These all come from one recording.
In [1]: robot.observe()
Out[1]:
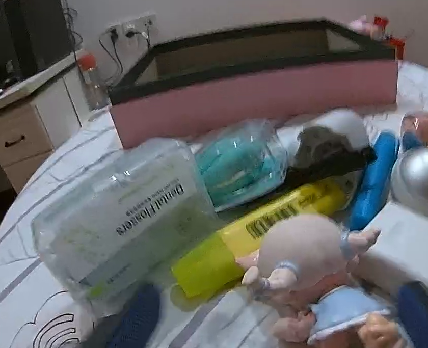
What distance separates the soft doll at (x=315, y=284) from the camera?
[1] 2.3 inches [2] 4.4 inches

[2]

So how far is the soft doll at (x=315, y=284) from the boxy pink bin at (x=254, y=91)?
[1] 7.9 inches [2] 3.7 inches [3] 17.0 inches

[1]

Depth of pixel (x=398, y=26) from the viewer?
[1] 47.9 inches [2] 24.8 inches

[1]

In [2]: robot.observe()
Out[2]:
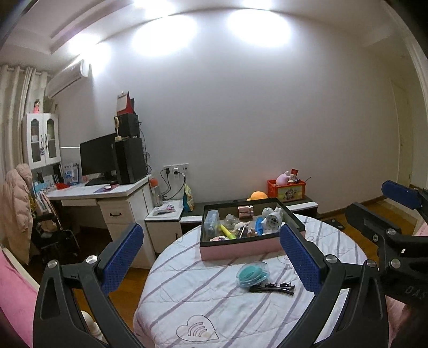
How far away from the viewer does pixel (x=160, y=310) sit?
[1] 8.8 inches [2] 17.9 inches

[1]

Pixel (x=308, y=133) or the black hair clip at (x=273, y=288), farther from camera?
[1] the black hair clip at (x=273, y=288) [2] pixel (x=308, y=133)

[2]

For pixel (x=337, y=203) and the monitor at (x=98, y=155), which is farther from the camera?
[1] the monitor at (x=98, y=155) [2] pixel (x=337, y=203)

[2]

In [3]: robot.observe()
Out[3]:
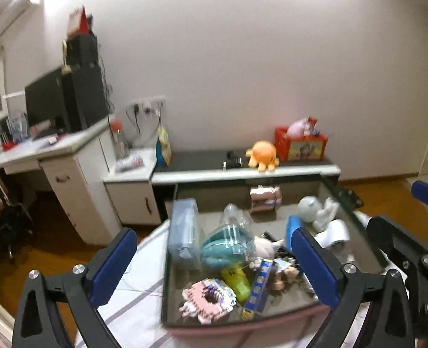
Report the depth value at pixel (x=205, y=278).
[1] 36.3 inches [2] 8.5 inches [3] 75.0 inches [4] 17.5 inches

[2]

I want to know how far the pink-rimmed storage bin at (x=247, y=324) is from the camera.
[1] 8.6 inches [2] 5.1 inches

[2]

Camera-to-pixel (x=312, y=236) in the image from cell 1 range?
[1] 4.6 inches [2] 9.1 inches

[1]

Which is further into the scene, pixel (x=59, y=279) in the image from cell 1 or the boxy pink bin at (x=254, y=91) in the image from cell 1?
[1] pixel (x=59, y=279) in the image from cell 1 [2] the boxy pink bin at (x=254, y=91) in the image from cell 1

[2]

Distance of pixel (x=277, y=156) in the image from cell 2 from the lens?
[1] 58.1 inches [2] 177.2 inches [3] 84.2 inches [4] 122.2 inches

[1]

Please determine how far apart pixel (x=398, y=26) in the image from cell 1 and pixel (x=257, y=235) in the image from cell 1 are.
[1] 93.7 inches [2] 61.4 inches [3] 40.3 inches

[2]

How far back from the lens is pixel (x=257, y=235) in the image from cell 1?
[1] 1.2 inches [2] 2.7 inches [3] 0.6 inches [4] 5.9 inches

[4]

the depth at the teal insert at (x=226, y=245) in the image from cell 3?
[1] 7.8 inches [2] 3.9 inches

[1]

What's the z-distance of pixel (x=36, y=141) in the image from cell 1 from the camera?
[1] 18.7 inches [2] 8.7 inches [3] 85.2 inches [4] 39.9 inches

[4]

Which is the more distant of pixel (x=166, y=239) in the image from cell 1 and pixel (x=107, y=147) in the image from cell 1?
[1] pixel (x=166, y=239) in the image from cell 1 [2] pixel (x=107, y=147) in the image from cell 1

[2]

